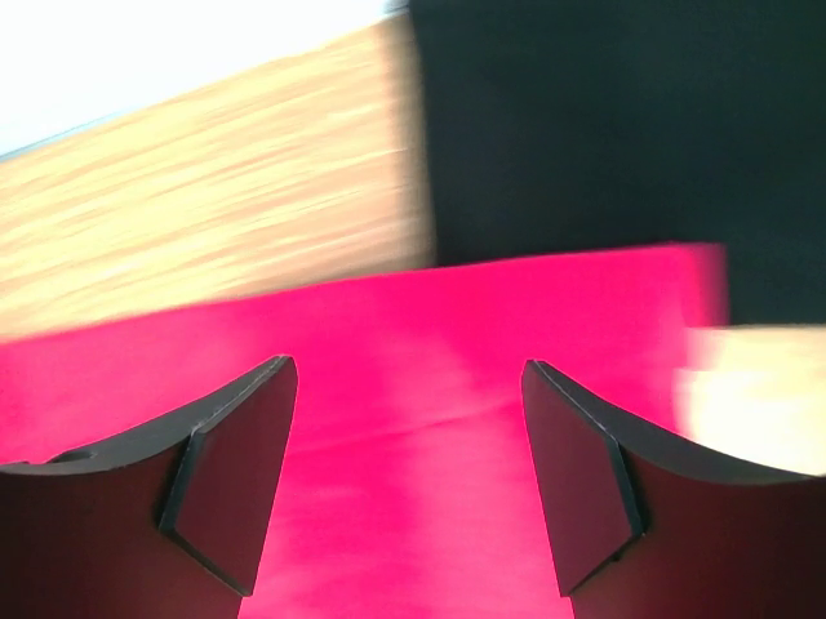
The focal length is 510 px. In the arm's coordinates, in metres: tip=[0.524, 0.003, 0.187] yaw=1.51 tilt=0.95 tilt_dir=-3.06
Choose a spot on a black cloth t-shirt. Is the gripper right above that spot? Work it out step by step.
Black cloth t-shirt: pixel (582, 130)
Where the gripper would land: (462, 354)
Offset right in the picture ≈ 0.068 m
Offset up in the picture ≈ 0.118 m
Picture right, in the arm's axes = (cos(yaw), sin(yaw)) = (cos(1.51), sin(1.51)) = (0.061, 0.998)
Picture up, in the arm's axes = (-sin(yaw), cos(yaw)) = (-0.998, 0.061)
Move = offset right × picture right + offset up × picture up = 0.068 × (0.061, 0.998) + 0.118 × (-0.998, 0.061) = (-0.114, 0.075) m
New position = tip + move = (0.524, 0.003) + (-0.114, 0.075) = (0.410, 0.078) m
Distance to move = √((-0.114)² + 0.075²) = 0.136 m
Lined up (within 0.02 m)? 0.136 ≥ 0.02, so no
